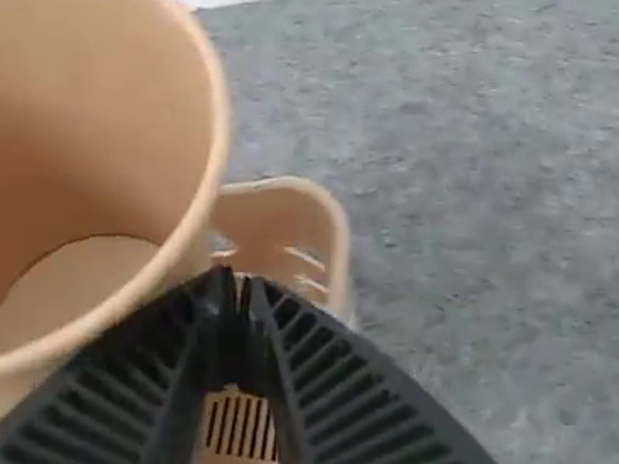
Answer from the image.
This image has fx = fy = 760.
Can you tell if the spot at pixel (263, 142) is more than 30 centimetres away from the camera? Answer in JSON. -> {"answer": true}
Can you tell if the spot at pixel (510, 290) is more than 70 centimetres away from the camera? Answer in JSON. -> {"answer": false}
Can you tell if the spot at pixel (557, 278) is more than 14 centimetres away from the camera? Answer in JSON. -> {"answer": true}
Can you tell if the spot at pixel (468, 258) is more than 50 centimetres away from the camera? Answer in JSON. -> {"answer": false}
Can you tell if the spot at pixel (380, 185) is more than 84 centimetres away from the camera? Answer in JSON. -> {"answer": false}
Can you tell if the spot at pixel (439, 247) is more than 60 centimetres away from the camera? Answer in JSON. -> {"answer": false}
